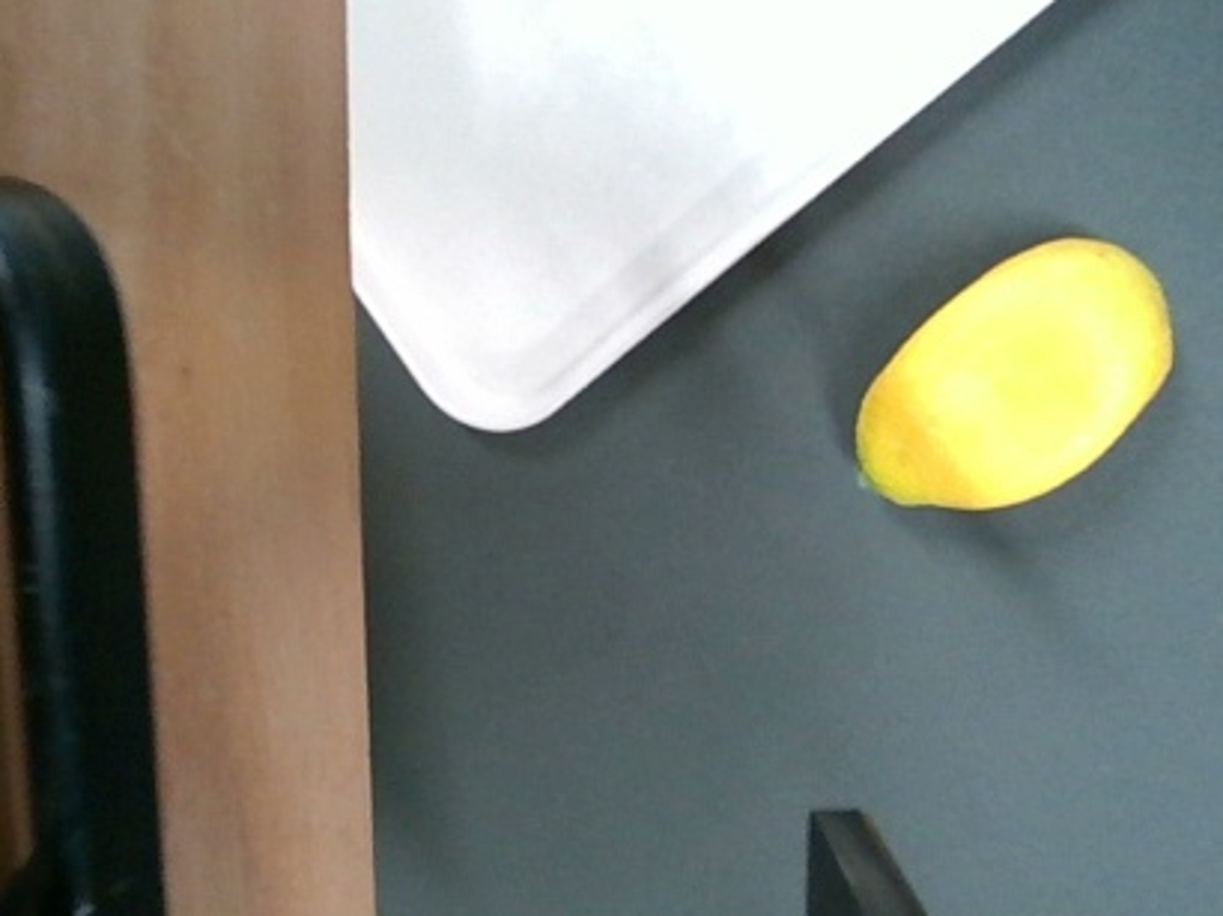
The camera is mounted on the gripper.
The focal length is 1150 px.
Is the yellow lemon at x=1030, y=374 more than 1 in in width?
yes
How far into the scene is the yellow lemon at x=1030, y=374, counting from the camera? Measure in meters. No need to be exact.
0.28 m from the camera.
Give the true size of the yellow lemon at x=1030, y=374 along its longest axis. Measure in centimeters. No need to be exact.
Approximately 8 cm.
